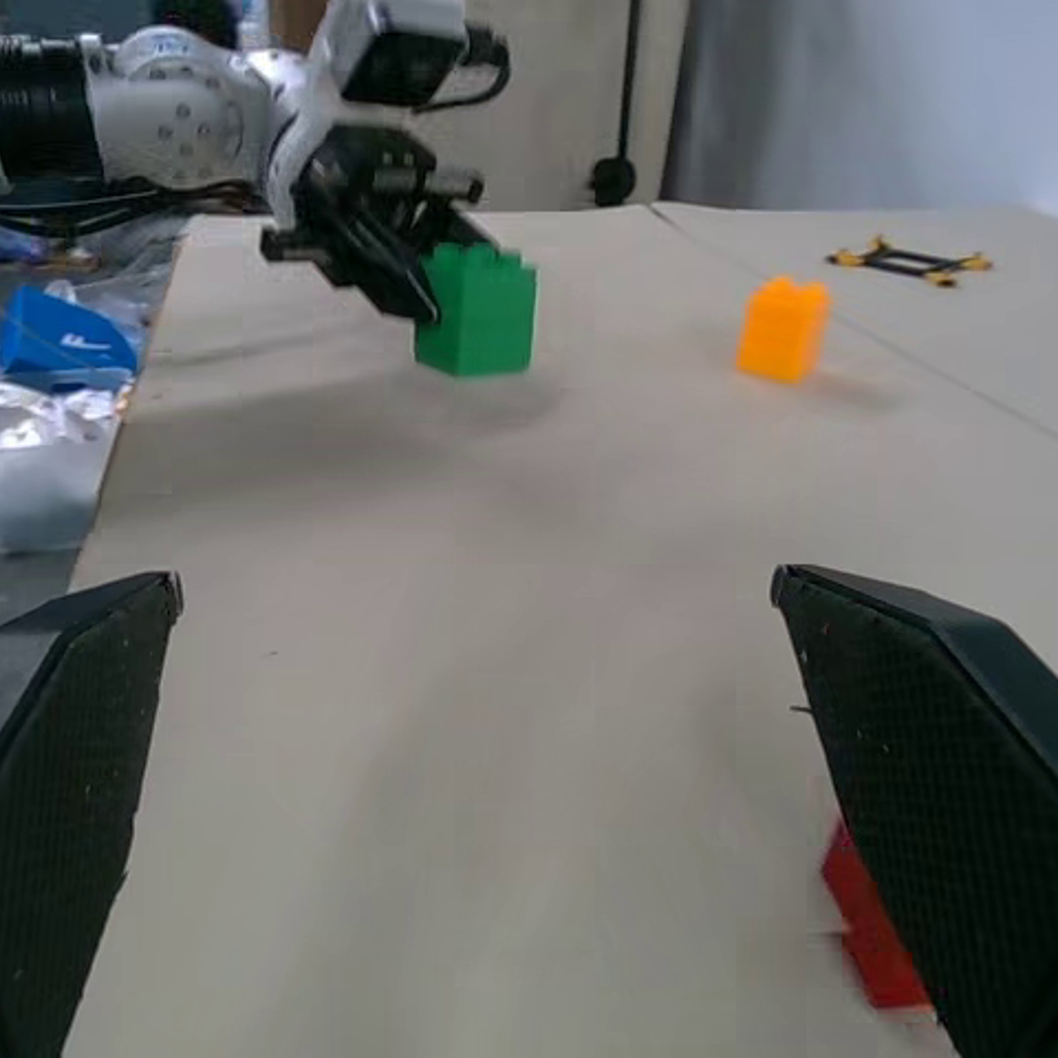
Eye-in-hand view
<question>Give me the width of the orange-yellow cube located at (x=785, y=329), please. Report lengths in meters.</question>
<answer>Approx. 0.040 m.</answer>
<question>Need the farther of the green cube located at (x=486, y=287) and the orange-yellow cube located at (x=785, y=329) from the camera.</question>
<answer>The orange-yellow cube.</answer>
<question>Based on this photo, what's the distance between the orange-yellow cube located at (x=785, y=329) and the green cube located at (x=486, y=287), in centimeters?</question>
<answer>Approx. 15.7 cm.</answer>
